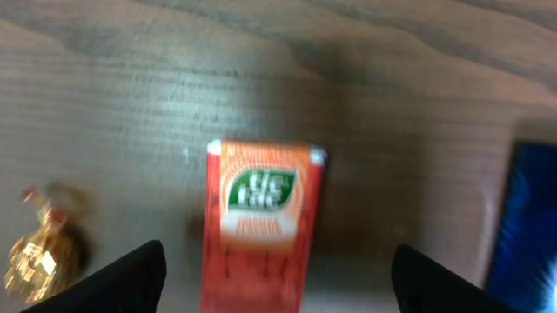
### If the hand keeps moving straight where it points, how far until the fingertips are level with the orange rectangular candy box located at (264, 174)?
About 1.1cm

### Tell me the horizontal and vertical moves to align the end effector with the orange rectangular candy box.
0.4cm left, 2.8cm up

